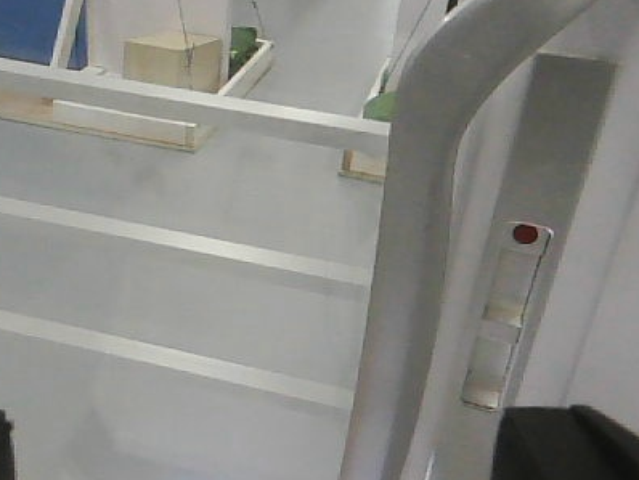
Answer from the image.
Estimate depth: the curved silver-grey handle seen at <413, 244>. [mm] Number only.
267
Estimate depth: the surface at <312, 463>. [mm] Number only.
397
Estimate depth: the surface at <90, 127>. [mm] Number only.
330
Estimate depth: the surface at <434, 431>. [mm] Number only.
359
